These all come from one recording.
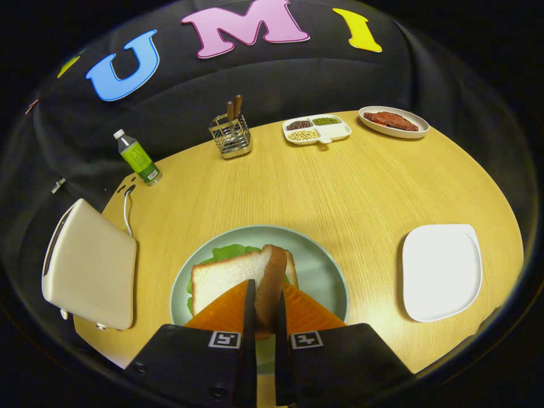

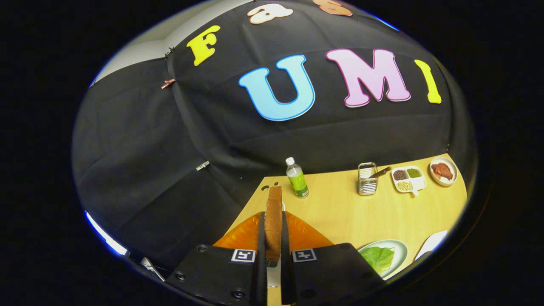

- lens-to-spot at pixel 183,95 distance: 66.6 cm
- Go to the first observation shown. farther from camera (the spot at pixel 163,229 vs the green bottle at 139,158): the green bottle at 139,158
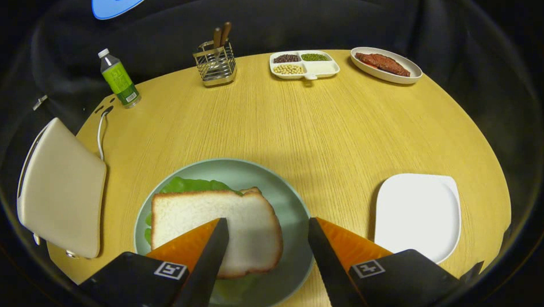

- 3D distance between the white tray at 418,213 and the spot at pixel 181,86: 56.5 cm
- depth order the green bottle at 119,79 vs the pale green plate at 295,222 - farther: the green bottle
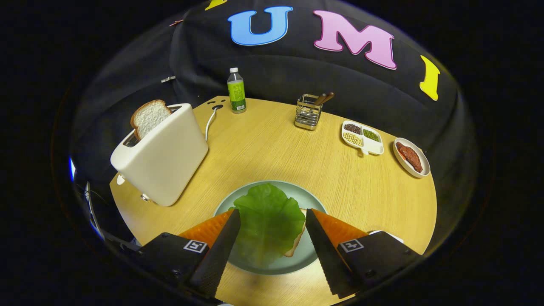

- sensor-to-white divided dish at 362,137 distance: 39.2 cm
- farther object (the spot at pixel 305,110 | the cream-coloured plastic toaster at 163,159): the spot at pixel 305,110
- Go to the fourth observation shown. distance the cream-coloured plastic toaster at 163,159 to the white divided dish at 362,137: 53.9 cm
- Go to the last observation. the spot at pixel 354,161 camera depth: 35.1 cm
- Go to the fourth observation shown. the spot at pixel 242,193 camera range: 24.8 cm
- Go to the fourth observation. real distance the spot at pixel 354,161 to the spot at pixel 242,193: 31.2 cm
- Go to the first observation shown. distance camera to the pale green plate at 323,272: 18.9 cm
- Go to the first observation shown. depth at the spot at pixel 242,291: 12.0 cm
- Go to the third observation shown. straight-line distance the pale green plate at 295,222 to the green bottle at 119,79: 54.1 cm
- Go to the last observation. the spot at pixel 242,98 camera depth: 48.3 cm
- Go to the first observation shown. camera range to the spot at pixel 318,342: 5.8 cm
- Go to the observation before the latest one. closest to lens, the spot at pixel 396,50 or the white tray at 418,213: the white tray at 418,213
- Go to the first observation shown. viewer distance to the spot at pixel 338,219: 25.1 cm
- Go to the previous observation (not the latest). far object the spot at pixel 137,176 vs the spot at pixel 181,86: the spot at pixel 181,86
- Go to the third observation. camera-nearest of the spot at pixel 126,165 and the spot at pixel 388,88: the spot at pixel 126,165
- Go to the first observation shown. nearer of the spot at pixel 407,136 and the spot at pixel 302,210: the spot at pixel 302,210
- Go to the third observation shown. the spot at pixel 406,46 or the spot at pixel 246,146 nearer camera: the spot at pixel 246,146
